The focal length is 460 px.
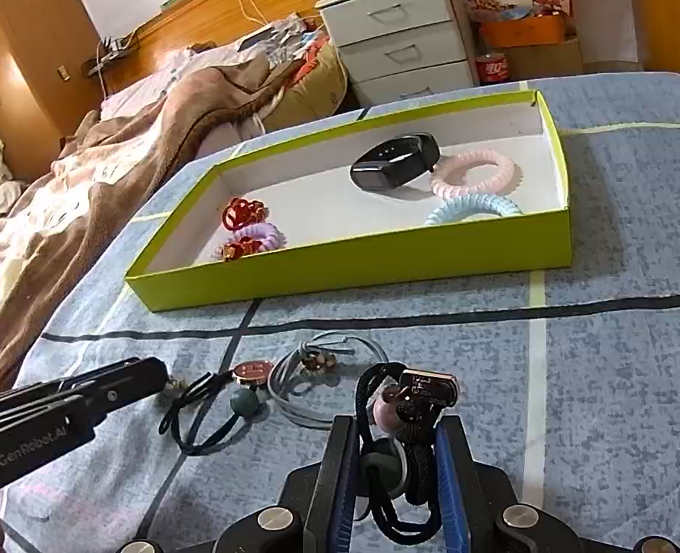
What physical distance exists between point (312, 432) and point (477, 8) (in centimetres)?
157.9

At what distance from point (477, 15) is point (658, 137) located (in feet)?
4.490

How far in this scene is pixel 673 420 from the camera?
0.391ft

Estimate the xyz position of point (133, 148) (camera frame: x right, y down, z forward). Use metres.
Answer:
(-0.609, -0.379, 1.202)

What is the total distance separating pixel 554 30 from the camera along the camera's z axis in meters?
1.247

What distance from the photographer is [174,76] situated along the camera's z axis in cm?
168.1

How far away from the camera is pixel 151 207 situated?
47.5cm

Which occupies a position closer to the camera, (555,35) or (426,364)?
(426,364)

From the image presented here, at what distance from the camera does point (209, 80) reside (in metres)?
1.069

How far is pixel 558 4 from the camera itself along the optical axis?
1.213 meters

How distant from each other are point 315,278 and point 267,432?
0.085m

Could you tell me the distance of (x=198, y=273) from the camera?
0.847ft

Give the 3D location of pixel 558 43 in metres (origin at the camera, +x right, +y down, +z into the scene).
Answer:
(0.706, -0.812, 1.268)

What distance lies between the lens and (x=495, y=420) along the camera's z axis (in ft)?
0.496

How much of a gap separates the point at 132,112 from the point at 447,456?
2.046m

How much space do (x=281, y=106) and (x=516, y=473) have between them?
1.148 meters

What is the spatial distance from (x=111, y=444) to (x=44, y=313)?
0.482 meters

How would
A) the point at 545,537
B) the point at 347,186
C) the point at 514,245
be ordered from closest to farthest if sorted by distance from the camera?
the point at 545,537
the point at 514,245
the point at 347,186

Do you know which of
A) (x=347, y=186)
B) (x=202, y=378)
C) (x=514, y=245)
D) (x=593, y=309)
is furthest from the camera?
(x=347, y=186)

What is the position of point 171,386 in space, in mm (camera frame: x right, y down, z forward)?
(-94, 58, 234)

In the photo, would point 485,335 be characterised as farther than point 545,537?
Yes

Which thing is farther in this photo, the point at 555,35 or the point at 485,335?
the point at 555,35

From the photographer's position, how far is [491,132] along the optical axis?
0.302m
